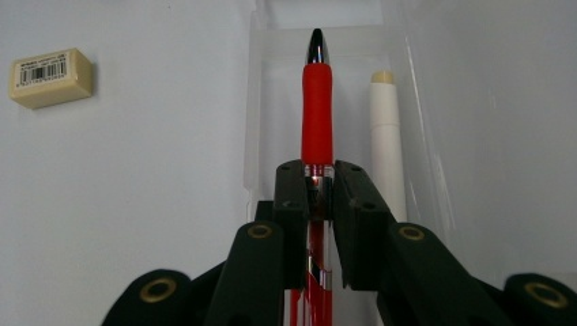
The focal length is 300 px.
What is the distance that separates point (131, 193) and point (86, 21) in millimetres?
114

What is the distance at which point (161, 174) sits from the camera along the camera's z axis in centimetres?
13.8

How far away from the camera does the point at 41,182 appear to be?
0.459 feet

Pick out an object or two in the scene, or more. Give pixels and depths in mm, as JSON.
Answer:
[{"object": "red pen", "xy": [316, 113], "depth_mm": 95}, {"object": "white stick", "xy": [387, 139], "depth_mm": 123}]

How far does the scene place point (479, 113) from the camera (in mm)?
139

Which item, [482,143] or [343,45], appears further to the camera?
[343,45]

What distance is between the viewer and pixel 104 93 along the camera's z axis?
15.4 cm

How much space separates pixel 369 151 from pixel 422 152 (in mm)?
24

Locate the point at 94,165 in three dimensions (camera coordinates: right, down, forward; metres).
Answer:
(-0.093, 0.001, 0.141)

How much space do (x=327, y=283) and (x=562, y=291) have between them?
5.1 centimetres

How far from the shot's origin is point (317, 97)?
0.096 meters

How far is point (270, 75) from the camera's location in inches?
5.99

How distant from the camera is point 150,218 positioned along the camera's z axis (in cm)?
13.1

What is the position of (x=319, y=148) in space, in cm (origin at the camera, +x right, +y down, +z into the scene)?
(1.0, -0.4, 9.2)

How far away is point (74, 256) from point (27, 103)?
0.270 feet

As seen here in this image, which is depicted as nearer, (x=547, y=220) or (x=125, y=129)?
(x=547, y=220)

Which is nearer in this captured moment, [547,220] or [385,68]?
[547,220]

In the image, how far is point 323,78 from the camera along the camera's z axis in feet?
0.317
